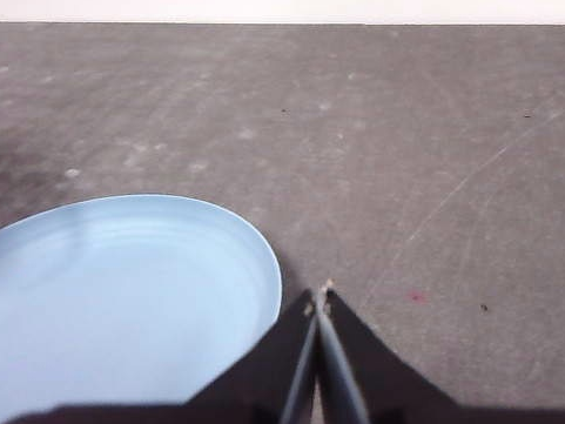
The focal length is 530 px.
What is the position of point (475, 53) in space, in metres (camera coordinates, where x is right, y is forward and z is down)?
(0.222, 0.597, -0.183)

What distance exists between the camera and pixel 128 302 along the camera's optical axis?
30.9 centimetres

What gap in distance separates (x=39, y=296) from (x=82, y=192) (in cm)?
11.6

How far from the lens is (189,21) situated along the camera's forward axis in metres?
0.786

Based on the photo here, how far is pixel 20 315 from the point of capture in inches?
12.13

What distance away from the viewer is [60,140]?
48.9 centimetres

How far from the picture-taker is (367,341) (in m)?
0.100

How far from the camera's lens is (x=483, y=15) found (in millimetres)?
681

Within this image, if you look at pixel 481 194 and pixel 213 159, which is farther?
pixel 213 159

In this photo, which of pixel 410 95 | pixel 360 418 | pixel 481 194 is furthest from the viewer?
pixel 410 95

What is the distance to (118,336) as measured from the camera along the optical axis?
0.948ft

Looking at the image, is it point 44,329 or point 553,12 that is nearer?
point 44,329

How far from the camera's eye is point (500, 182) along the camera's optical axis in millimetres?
377

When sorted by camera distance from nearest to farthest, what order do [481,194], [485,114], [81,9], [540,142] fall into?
[481,194]
[540,142]
[485,114]
[81,9]

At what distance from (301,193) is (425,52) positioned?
323 millimetres

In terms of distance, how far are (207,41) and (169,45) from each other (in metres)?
0.049

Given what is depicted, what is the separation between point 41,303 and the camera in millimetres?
315

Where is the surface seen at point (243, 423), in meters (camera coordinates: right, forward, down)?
(-0.004, 0.056, 0.022)

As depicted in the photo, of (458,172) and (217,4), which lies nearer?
(458,172)

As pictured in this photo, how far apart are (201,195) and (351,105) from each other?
0.190 metres

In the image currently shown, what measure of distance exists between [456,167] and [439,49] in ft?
0.889

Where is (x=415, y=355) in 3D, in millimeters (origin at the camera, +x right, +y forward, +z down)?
(66, 261, 71)

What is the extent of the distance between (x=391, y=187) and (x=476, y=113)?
147mm
